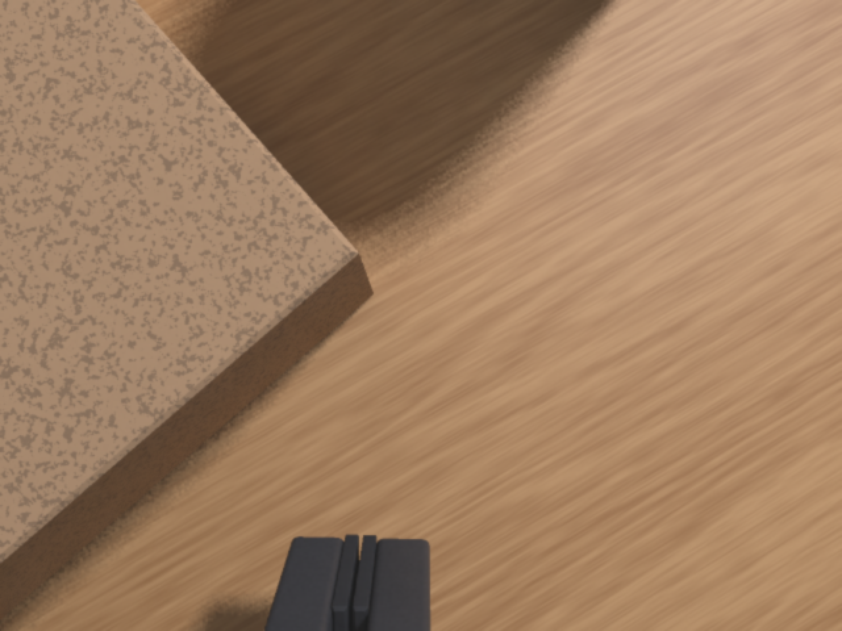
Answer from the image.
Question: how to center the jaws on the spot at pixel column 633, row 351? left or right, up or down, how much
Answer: right by 6.4 centimetres and up by 2.4 centimetres

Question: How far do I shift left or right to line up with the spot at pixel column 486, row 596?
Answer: right by 2.7 centimetres

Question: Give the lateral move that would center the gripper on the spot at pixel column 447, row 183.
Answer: right by 1.7 centimetres

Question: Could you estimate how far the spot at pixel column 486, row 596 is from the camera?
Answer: about 14.8 centimetres

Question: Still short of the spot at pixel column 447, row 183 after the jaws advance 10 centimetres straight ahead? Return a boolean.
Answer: false

